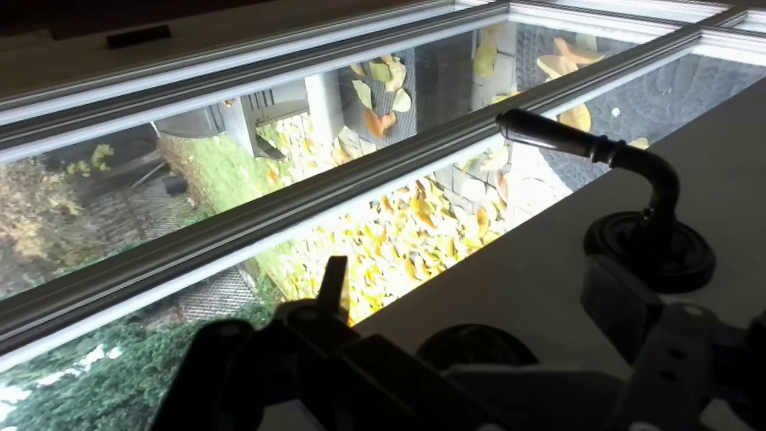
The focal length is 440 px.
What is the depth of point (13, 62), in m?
0.805
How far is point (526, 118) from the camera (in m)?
0.279
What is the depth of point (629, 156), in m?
0.245
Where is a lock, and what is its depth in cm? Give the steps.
Location: (476, 345)
Opposite edges: (417, 349), (523, 342)
Span in the image = sqrt((523 - 417)^2 + (349 - 342)^2) = 106 px
True span ≈ 5.1 cm
Depth = focal length * true span / span in the image = 440 * 5.1 / 106 = 21.2 cm
